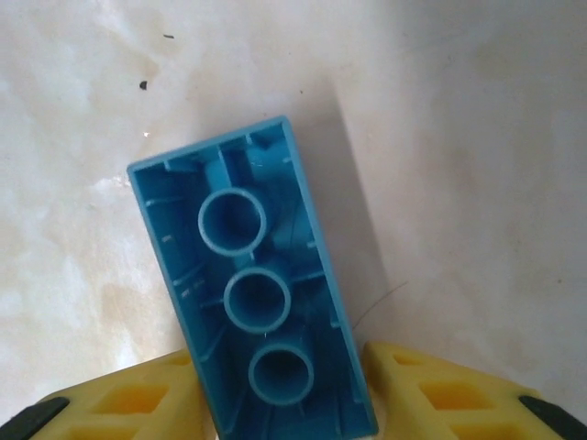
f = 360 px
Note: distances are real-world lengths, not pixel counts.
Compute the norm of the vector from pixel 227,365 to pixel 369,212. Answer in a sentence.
The distance of pixel 227,365 from pixel 369,212 is about 5.0 cm.
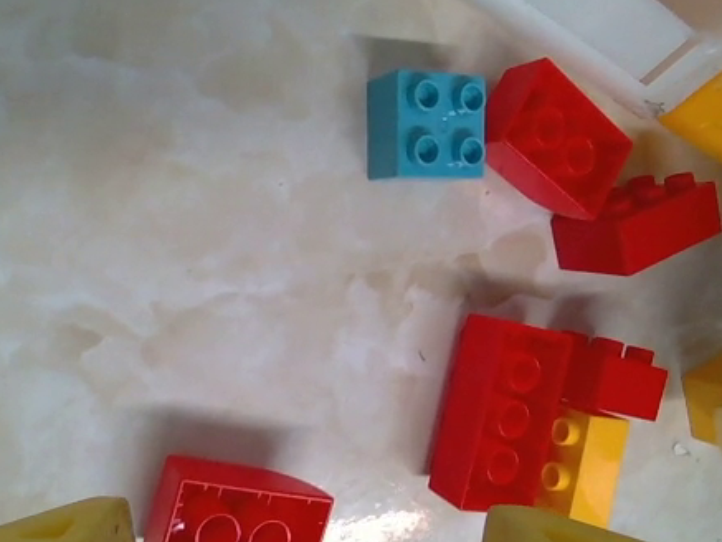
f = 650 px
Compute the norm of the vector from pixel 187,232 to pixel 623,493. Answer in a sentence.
The distance of pixel 187,232 from pixel 623,493 is about 21.5 cm.
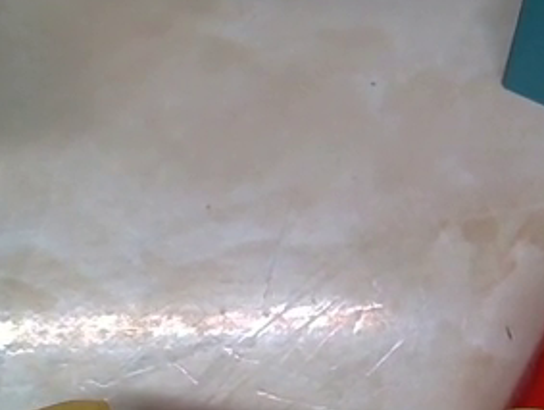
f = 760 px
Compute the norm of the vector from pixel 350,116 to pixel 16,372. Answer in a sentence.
The distance of pixel 350,116 from pixel 16,372 is about 7.8 cm.
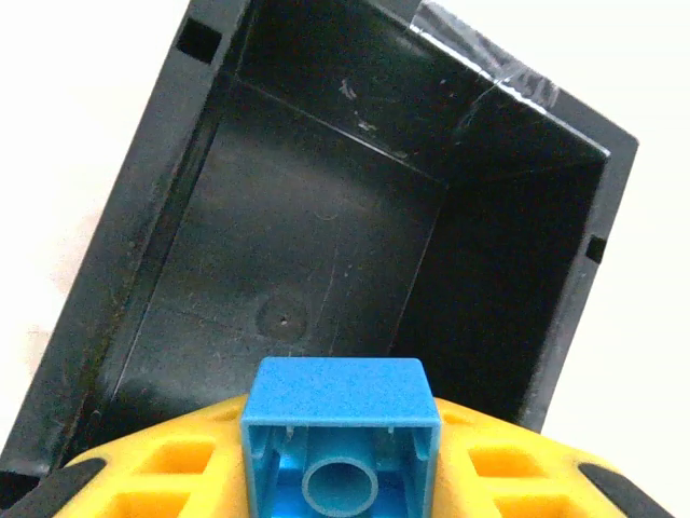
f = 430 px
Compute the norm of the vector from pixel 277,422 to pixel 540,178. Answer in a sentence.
The distance of pixel 277,422 from pixel 540,178 is about 12.0 cm.
